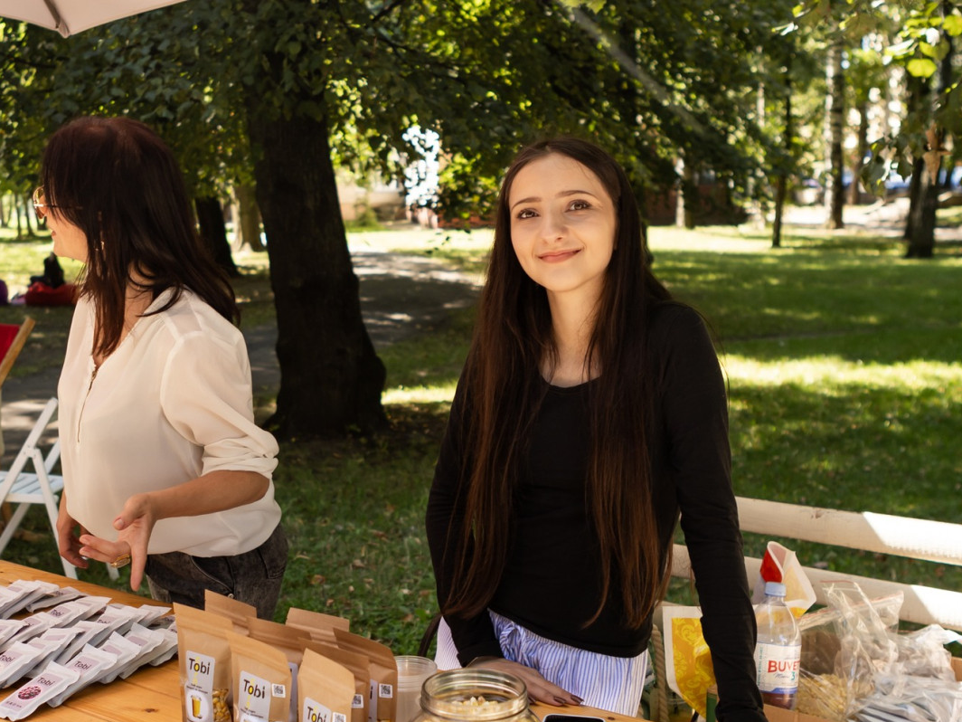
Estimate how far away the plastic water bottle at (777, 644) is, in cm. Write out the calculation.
Edges: (777, 581), (778, 706)
True size ≈ 25.4 cm
Size in the image = √((778 − 777)² + (706 − 581)²) = 125 px
Focal length ≈ 1250 px
Distance from the camera = focal length × true size / size in the image = 1250 × 25.4 / 125 = 254.0 cm
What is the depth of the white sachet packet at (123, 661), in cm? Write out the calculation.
Edges: (140, 637), (98, 681)
True size ≈ 12.1 cm
Size in the image = √((140 − 98)² + (681 − 637)²) = 61 px
Distance from the camera = focal length × true size / size in the image = 1250 × 12.1 / 61 = 248.0 cm
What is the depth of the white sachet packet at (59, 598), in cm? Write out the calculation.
Edges: (26, 608), (78, 589)
True size ≈ 12.7 cm
Size in the image = √((78 − 26)² + (608 − 589)²) = 55 px
Distance from the camera = focal length × true size / size in the image = 1250 × 12.7 / 55 = 288.6 cm
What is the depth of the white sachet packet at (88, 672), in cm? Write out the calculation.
Edges: (49, 706), (107, 651)
True size ≈ 15.5 cm
Size in the image = √((107 − 49)² + (706 − 651)²) = 80 px
Distance from the camera = focal length × true size / size in the image = 1250 × 15.5 / 80 = 242.2 cm
